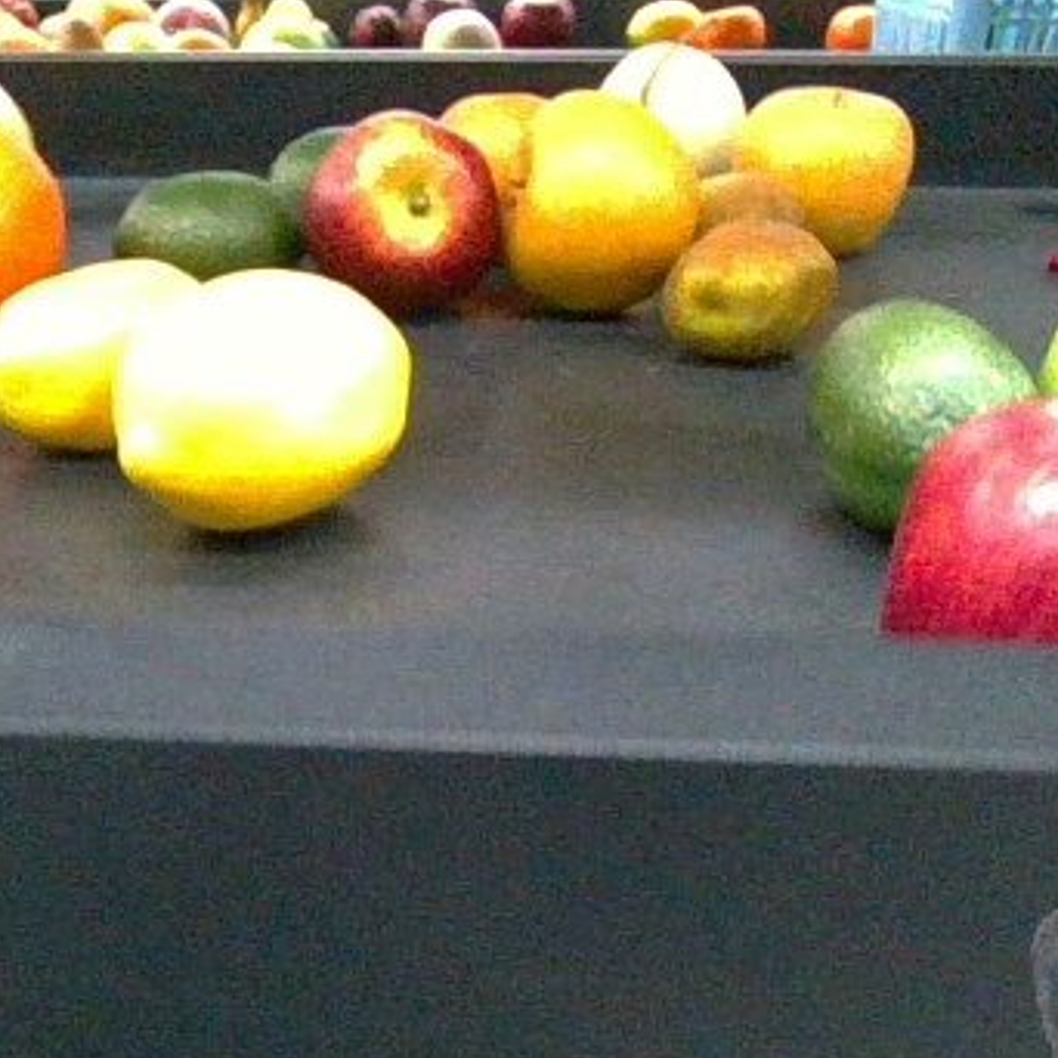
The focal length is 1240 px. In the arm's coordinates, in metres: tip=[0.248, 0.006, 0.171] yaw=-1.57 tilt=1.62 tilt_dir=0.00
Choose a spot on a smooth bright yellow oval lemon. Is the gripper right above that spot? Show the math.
Smooth bright yellow oval lemon: at (264, 400)
Spot straight below the gripper: below the picture
Error right in the picture: about -0.042 m
Error up in the picture: about 0.227 m
Picture right, in the arm's axes = (cos(yaw), sin(yaw)) = (cos(-1.57), sin(-1.57)) = (0.001, -1.000)
Picture up, in the arm's axes = (-sin(yaw), cos(yaw)) = (1.000, 0.001)
Move = error right * picture right + error up * picture up = -0.042 * (0.001, -1.000) + 0.227 * (1.000, 0.001) = (0.227, 0.042) m
New position = tip + move = (0.248, 0.006) + (0.227, 0.042) = (0.475, 0.048) m
Distance to move = sqrt(0.227^2 + 0.042^2) = 0.231 m
Lined up (within 0.02 m)? 0.231 >= 0.02, so no
